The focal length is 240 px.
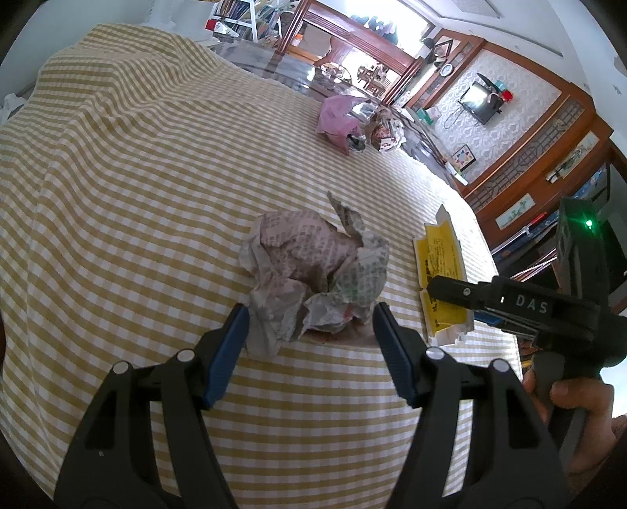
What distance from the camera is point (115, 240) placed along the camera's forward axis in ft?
0.342

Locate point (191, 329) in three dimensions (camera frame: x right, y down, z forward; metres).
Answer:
(-0.061, 0.042, 0.106)

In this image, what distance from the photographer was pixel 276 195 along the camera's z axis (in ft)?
0.604

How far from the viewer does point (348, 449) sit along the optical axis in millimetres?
104

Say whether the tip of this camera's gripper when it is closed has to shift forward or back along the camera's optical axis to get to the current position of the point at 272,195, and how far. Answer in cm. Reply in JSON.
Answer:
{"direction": "forward", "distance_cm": 5.1}

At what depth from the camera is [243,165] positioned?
18.5cm

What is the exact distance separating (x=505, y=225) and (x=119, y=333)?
2.690m

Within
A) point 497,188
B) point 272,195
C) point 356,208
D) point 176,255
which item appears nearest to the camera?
point 176,255

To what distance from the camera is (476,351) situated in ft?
0.683

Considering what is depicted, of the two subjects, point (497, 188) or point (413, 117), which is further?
point (413, 117)

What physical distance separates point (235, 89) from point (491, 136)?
316.5cm

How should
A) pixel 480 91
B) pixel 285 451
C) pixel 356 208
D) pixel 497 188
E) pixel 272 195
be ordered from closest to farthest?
pixel 285 451
pixel 272 195
pixel 356 208
pixel 497 188
pixel 480 91

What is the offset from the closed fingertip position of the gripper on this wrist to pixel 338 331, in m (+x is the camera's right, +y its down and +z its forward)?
(0.015, 0.012, -0.003)

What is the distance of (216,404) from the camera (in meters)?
0.092

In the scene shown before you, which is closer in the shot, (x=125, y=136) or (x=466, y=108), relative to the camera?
(x=125, y=136)

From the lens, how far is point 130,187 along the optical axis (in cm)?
12.4

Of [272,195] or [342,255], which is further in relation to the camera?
[272,195]

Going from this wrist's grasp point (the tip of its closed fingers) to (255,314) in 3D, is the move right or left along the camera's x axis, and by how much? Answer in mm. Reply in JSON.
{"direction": "left", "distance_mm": 27}

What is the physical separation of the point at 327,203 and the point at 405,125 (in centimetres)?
52.5

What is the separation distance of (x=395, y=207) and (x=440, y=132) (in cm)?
365.3

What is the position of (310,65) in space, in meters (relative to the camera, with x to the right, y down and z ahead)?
(-0.004, -0.479, 0.512)

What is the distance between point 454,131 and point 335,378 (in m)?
3.678

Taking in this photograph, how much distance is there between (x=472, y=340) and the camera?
0.213 metres

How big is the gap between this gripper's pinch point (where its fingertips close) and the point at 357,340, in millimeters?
33

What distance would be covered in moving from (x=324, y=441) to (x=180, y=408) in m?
0.094

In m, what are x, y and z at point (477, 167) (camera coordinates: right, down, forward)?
(1.972, -0.942, 2.288)

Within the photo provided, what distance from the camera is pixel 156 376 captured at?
0.062 m
